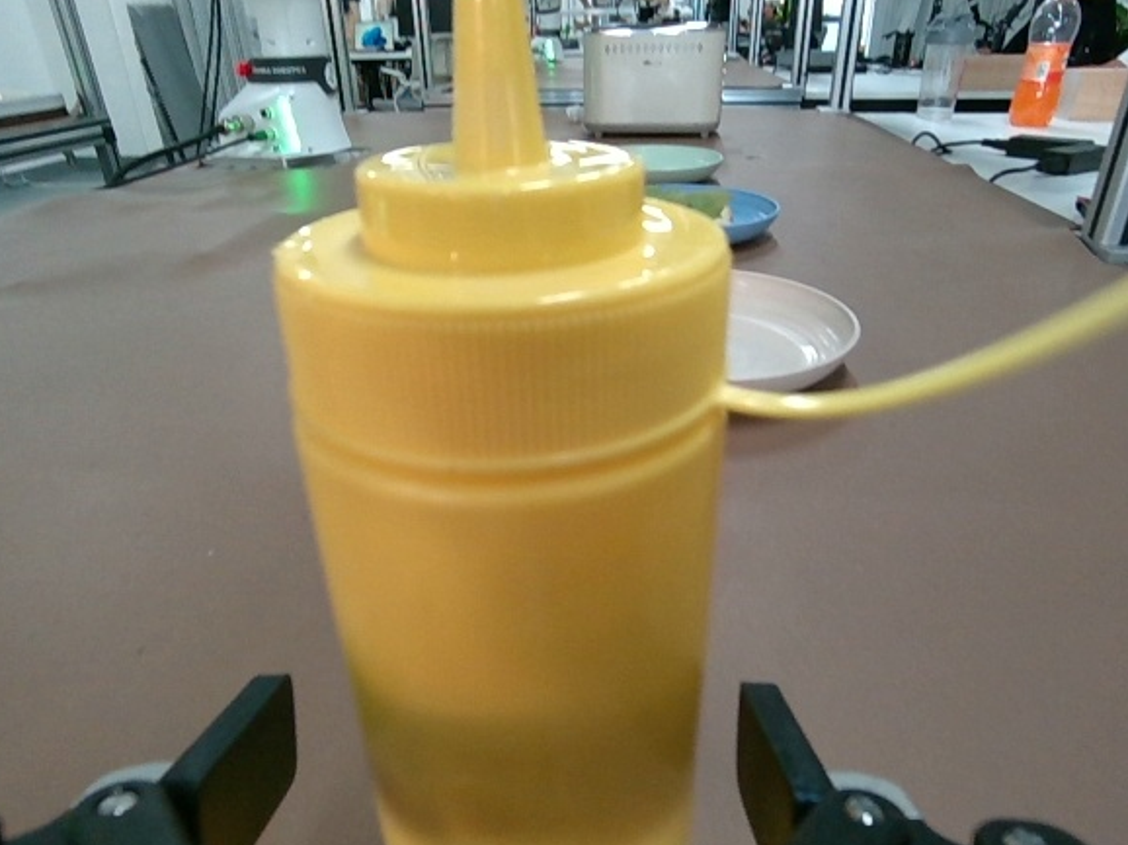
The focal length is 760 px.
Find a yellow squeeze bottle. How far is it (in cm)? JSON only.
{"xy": [508, 438], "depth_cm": 9.6}
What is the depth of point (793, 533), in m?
0.31
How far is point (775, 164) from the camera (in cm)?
106.7
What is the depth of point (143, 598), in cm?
28.2
